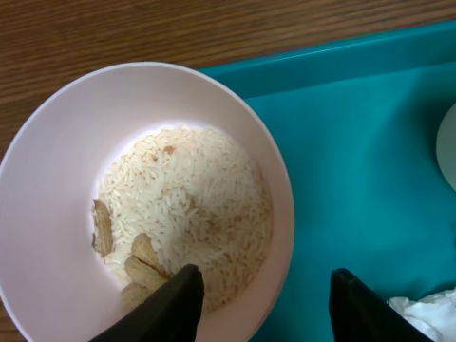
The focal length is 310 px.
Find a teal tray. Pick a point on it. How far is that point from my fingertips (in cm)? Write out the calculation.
Where the fingertips would meet: at (264, 280), depth ≈ 9.5 cm
Teal tray: at (370, 123), depth ≈ 15.2 cm
Forward = object depth - fingertip depth = 15.2 - 9.5 = 5.7 cm
Right of the fingertips ≈ 5.2 cm
Down from the fingertips ≈ -5.7 cm
Total distance = sqrt(forward^2 + right^2 + down^2) = sqrt(5.7^2 + 5.2^2 + (-5.7)^2) = 9.6 cm
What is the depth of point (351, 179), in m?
0.15
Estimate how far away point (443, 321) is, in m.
0.12
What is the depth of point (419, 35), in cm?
14.0
